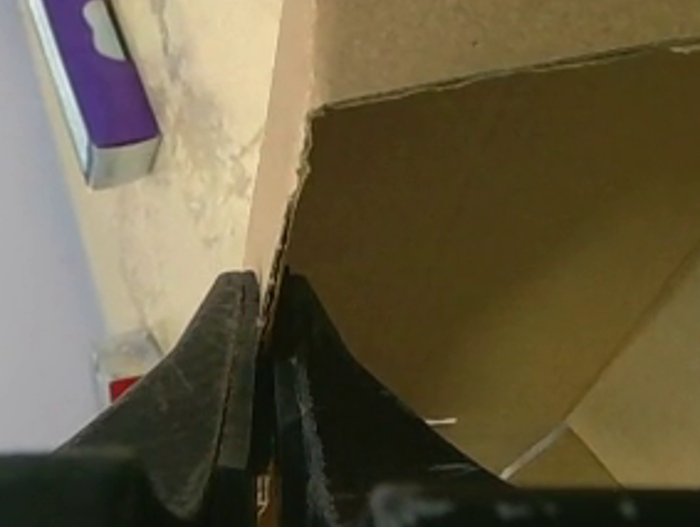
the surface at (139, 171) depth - 57.8 centimetres
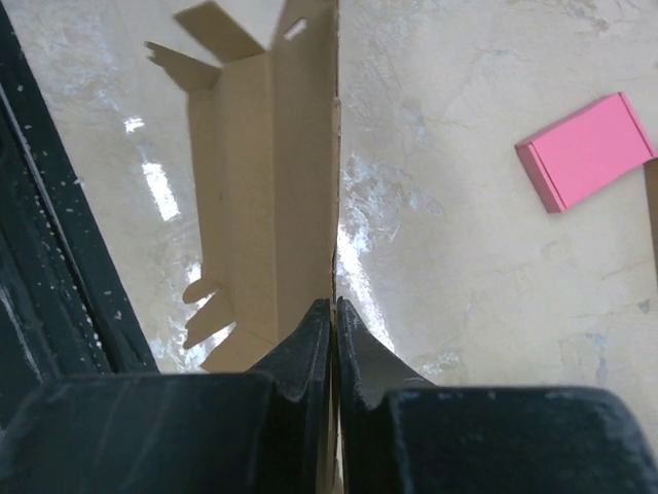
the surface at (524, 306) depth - 44.8 centimetres
